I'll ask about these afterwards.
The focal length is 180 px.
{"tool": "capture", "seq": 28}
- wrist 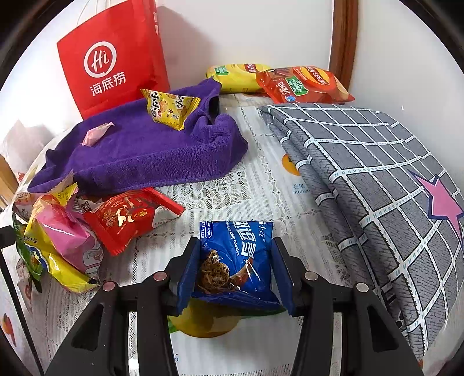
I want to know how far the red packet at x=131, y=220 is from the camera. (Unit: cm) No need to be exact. 11
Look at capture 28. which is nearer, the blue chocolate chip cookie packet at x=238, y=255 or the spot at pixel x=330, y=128 blue chocolate chip cookie packet at x=238, y=255
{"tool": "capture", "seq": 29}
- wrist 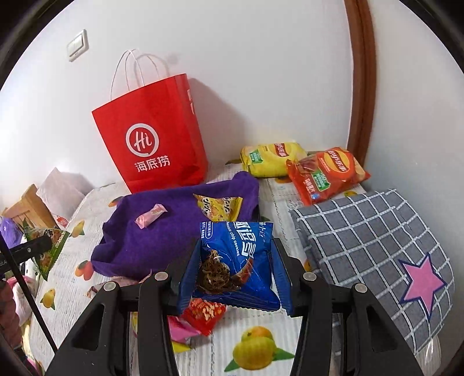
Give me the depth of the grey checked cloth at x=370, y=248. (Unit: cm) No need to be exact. 21
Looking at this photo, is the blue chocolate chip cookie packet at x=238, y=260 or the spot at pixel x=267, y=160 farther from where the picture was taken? spot at pixel x=267, y=160
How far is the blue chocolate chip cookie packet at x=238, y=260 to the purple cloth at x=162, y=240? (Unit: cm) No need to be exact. 26
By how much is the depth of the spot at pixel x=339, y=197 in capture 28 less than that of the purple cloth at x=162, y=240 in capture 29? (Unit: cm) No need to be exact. 20
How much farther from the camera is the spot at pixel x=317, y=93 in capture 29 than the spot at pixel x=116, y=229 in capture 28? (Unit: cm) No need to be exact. 30
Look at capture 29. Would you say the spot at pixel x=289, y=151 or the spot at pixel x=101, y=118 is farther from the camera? spot at pixel x=289, y=151
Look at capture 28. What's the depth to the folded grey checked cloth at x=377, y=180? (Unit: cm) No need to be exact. 12
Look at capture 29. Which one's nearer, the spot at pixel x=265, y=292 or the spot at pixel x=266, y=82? spot at pixel x=265, y=292
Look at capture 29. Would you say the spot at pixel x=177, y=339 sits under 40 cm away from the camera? yes
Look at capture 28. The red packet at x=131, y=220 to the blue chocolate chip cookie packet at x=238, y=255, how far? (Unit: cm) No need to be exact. 8
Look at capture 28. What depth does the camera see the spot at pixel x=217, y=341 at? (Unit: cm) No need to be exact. 8
